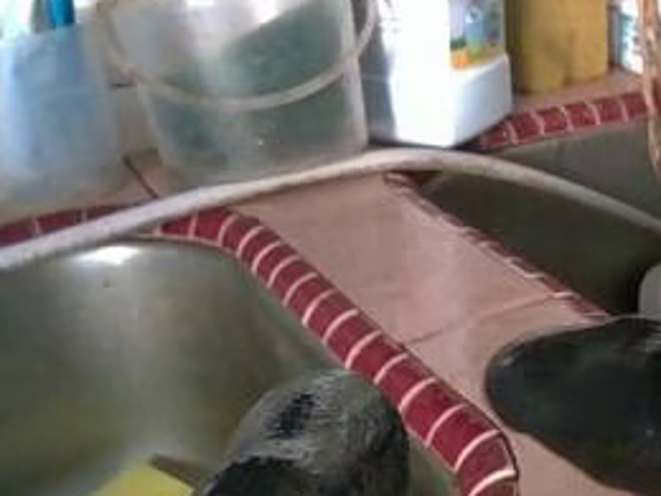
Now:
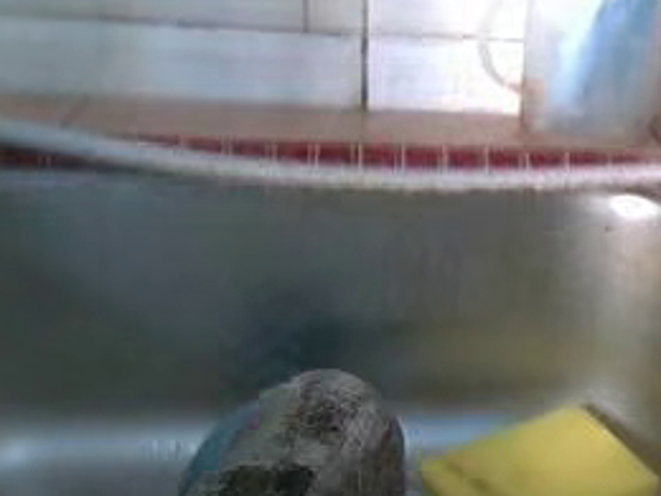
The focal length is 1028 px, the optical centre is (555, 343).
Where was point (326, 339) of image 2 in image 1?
out of view
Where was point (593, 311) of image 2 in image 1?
[119, 368]
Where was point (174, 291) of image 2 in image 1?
out of view
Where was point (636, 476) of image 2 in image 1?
out of view
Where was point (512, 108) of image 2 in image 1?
out of view
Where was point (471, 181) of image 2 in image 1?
out of view
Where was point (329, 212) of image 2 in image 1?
out of view
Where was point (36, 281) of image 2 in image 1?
out of view
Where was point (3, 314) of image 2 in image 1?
out of view
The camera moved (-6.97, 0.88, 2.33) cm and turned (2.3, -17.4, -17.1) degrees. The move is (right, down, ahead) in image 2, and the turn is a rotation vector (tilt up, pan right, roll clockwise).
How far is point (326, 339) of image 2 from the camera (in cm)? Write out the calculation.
Same point in image 1: out of view, so can't triangulate
Depth ≈ 48.4 cm
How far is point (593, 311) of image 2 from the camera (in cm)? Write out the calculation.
Same point in image 1: (119, 368)
Lens distortion: small
Without the rotation = (119, 368) rotated by (-2.3, 17.4, 17.1) degrees = (455, 330)
Disparity in x = 455 − 593 = -138 px
Pixels from centre = 455 − 555 = -100 px
Depth = (focal length × move right − pixels from centre × move ahead) ÷ disparity = (1028 × (-6.97) − (-100) × 2.33) ÷ (-138) = (-7165.16 − (-233)) ÷ (-138) = -6932.16 ÷ (-138) = 50.2 cm
